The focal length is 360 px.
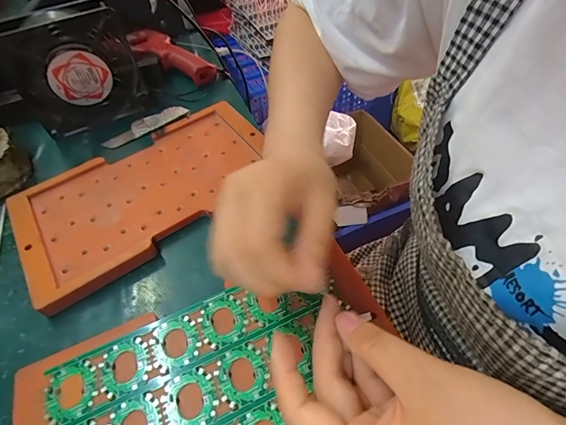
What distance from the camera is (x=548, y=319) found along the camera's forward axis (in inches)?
6.77

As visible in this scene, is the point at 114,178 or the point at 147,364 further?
the point at 114,178

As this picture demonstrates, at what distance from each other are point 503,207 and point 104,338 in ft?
0.89

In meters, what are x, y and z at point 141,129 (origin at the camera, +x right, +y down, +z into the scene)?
(-0.162, -0.095, 0.420)

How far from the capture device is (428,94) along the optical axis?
0.838 feet

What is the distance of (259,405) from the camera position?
8.87 inches

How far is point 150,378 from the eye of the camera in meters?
0.24

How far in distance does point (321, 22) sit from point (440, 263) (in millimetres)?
238

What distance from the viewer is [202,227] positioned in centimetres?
33.6

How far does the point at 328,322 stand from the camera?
0.20 metres

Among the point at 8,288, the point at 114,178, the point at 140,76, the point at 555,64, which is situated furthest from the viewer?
the point at 140,76

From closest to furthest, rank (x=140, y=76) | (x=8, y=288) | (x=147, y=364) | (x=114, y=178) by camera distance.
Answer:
1. (x=147, y=364)
2. (x=8, y=288)
3. (x=114, y=178)
4. (x=140, y=76)

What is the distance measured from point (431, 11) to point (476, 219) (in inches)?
5.88

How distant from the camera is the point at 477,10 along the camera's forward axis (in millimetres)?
201

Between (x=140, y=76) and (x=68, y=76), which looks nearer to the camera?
(x=68, y=76)

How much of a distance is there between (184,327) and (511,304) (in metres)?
0.20

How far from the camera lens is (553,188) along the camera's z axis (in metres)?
0.18

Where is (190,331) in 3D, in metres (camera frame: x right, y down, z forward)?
(-0.064, 0.083, 0.258)

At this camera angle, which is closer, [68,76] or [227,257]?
[227,257]

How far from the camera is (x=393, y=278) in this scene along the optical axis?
38.8cm

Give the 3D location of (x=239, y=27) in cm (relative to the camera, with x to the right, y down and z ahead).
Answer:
(-13.8, -59.1, 115.1)

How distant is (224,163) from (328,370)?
237mm

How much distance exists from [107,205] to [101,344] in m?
0.14
